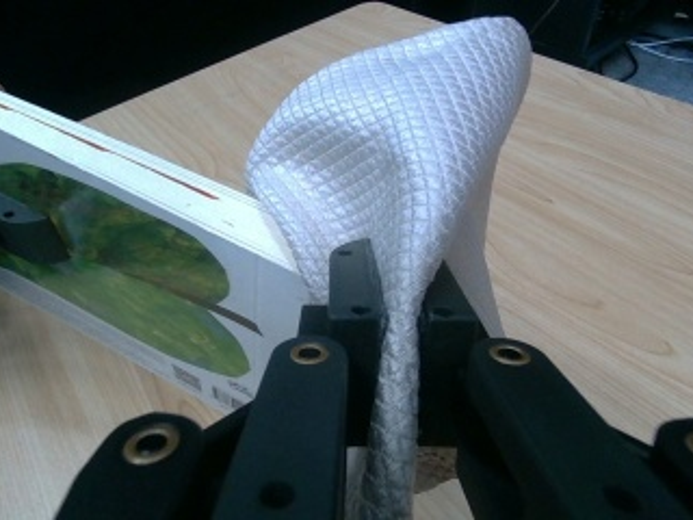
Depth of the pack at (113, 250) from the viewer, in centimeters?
Around 15.2 centimeters.
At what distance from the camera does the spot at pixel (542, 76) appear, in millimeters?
Around 471 millimeters.
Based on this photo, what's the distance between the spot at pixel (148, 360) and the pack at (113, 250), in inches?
Around 3.1 inches.
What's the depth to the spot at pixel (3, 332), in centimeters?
Around 30.4 centimeters.
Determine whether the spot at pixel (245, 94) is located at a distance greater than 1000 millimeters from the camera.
No.
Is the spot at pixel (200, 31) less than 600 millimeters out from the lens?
No.
